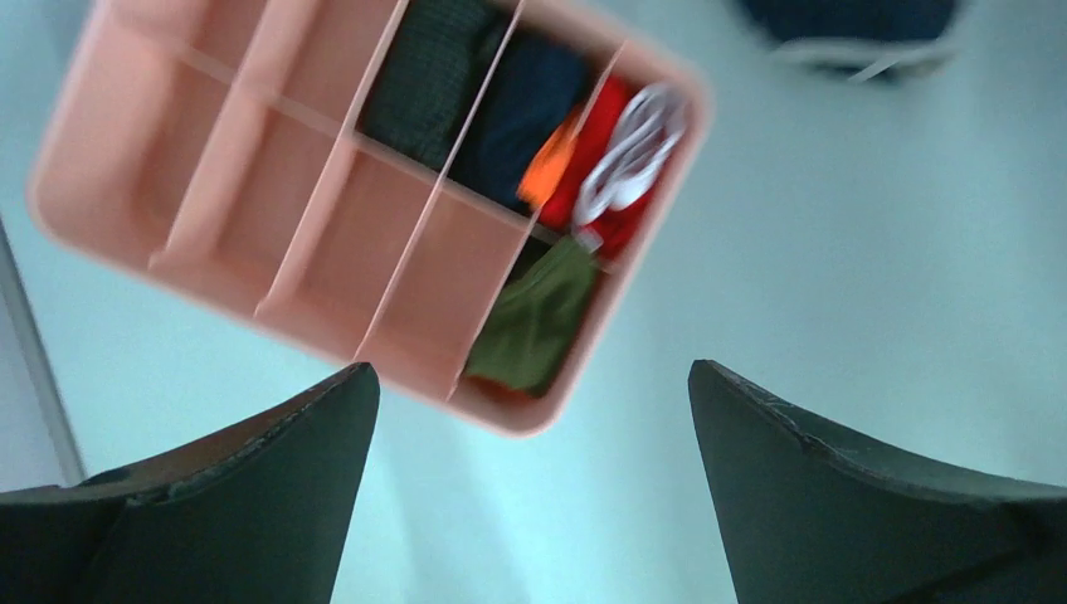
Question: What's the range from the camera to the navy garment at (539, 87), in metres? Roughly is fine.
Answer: 0.31

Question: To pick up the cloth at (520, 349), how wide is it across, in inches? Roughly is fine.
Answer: 2

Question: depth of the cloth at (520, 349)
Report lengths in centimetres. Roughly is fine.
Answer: 34

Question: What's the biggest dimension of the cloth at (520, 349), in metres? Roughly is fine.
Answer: 0.10

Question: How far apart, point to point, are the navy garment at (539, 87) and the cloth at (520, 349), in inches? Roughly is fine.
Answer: 6

